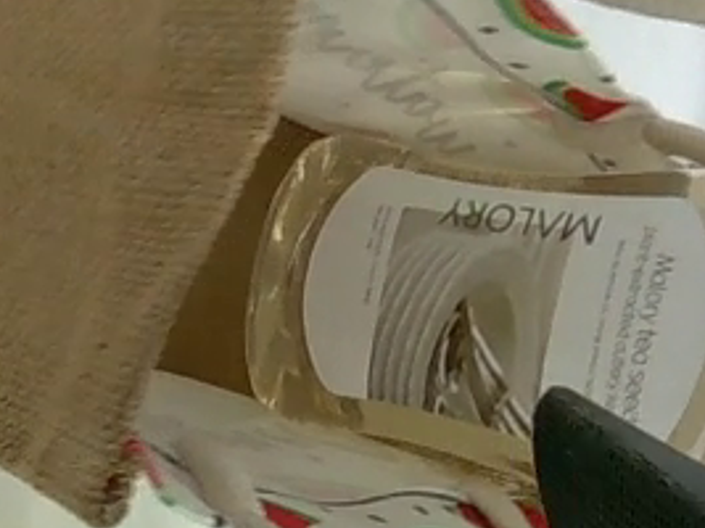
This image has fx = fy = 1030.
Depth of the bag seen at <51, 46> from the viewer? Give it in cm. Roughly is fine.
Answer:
21cm
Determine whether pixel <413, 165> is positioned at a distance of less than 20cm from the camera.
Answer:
no
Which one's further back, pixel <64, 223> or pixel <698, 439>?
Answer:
pixel <698, 439>
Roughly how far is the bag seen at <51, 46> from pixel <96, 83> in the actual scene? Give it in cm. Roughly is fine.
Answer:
2cm
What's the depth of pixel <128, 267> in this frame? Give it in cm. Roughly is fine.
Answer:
17cm
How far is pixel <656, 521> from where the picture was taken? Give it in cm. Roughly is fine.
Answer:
11cm
